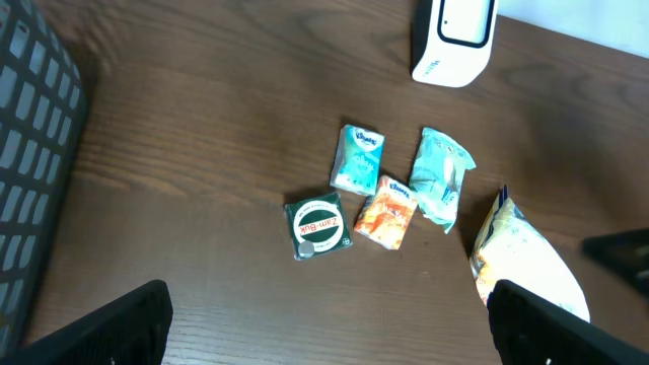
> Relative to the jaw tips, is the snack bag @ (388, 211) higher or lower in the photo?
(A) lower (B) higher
(B) higher
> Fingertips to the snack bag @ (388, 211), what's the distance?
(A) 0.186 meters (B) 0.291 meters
(B) 0.291 meters
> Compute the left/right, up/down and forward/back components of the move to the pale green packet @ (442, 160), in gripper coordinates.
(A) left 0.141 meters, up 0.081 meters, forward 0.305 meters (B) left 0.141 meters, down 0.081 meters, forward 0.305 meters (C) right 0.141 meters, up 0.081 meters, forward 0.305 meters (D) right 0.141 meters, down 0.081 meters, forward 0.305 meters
(D) right 0.141 meters, down 0.081 meters, forward 0.305 meters
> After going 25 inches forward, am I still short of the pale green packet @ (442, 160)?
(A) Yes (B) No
(B) No
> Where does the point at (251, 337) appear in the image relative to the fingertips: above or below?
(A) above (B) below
(B) below
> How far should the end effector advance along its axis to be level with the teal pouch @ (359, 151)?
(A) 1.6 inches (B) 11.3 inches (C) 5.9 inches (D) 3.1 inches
(B) 11.3 inches
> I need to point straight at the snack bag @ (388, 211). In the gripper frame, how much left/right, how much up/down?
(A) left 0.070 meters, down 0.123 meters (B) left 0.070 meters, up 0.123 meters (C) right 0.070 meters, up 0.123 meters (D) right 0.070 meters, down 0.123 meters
(D) right 0.070 meters, down 0.123 meters
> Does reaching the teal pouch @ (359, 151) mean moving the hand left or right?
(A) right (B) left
(A) right
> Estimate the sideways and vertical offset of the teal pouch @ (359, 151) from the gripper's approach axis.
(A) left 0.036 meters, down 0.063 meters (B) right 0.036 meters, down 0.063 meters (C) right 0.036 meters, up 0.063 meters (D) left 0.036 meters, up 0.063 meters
(B) right 0.036 meters, down 0.063 meters
